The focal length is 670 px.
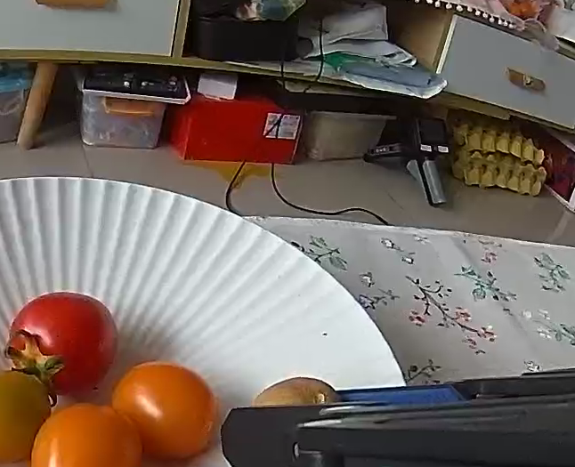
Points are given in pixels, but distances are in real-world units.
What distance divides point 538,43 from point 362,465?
4.706 ft

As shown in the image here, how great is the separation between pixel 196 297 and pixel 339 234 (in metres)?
0.139

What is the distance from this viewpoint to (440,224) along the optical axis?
1263 millimetres

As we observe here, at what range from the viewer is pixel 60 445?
0.163m

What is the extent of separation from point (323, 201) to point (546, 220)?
25.51 inches

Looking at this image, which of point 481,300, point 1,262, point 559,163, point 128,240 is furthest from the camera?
point 559,163

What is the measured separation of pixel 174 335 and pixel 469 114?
4.399 ft

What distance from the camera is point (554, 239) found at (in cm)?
144.2

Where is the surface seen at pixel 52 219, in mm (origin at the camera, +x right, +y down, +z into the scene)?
(-93, -7, 255)

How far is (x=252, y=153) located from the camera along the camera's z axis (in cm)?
123.1

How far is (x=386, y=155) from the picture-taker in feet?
4.473

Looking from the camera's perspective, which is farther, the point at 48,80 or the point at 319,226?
the point at 48,80

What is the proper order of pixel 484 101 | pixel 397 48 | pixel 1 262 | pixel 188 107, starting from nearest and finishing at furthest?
pixel 1 262 → pixel 188 107 → pixel 397 48 → pixel 484 101

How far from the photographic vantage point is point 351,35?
3.992 ft

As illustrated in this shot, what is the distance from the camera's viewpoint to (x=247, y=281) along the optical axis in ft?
0.842

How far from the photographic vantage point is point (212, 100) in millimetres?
1149

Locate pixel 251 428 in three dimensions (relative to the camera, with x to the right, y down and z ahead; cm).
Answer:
(-0.8, 4.6, 15.3)

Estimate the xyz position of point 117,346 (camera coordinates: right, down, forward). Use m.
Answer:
(-0.062, 0.041, 0.235)

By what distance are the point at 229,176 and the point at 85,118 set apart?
26.9cm

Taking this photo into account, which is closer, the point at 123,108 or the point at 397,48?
the point at 123,108

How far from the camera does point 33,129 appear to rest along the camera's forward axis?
3.527ft

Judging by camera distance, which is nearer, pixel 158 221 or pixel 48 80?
pixel 158 221

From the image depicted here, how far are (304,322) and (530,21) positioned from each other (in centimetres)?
134.5
